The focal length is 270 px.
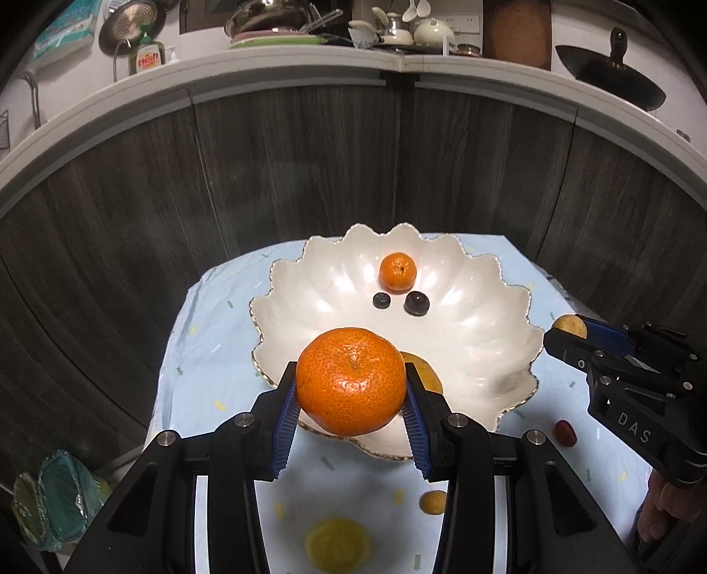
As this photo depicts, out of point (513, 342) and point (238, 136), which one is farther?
point (238, 136)

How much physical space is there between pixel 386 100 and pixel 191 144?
1.354ft

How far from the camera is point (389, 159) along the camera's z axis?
582 mm

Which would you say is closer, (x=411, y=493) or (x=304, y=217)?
(x=411, y=493)

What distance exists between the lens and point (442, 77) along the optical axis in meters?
0.384

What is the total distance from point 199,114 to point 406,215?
0.539m

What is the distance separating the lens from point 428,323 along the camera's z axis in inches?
12.09

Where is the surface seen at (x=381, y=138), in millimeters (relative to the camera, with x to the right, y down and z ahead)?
(69, -363, 531)

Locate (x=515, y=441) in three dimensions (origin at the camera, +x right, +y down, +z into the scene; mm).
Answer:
(50, 43, 63)

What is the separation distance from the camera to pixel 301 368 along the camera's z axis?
9.8 cm

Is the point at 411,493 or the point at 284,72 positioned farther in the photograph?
the point at 284,72

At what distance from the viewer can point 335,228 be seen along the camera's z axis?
596 millimetres

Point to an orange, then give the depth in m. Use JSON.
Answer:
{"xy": [351, 380], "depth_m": 0.090}

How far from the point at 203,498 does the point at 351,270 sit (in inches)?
11.94

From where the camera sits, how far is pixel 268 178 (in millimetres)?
425

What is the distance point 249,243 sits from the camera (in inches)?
18.58

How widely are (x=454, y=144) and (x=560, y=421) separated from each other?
51.9cm

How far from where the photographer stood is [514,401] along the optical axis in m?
0.176
